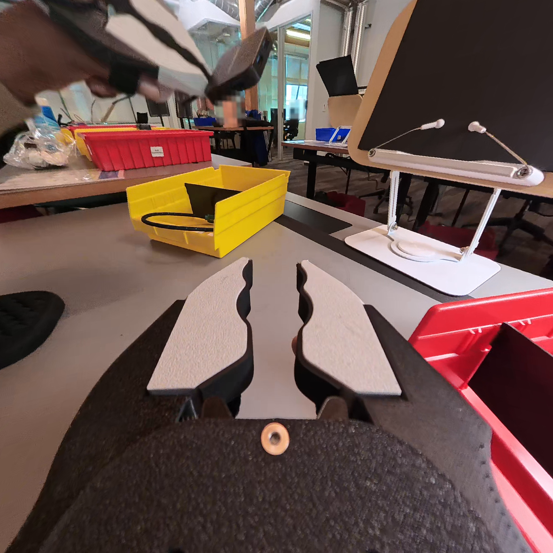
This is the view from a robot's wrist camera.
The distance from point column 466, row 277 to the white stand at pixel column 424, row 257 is 6.6 cm.
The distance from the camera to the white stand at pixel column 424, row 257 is 40.7 cm.
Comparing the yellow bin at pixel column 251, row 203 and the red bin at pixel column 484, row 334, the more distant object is the yellow bin.
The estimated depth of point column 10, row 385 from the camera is 22.1 cm.
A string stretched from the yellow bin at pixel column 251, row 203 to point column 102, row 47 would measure 27.8 cm.
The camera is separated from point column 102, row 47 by 18.6 cm.
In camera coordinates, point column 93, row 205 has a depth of 69.0 cm.
